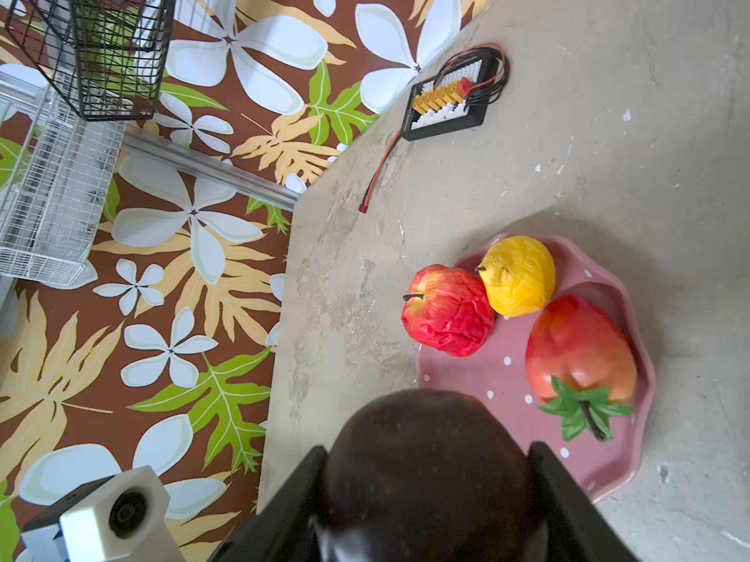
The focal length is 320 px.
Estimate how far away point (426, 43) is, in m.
0.47
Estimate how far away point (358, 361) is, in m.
0.44
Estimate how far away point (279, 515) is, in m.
0.07
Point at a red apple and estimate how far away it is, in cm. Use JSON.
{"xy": [447, 314], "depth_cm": 23.9}
